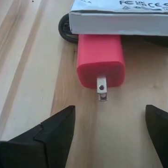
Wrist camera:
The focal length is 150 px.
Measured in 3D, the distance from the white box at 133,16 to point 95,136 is 8.4 centimeters.
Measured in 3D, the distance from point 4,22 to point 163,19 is 18.2 centimeters.
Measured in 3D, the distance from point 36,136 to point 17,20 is 17.2 centimeters.
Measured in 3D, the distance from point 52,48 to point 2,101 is 6.7 centimeters.
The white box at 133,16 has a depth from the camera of 9.3 centimeters.
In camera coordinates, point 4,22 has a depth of 19.3 centimeters.
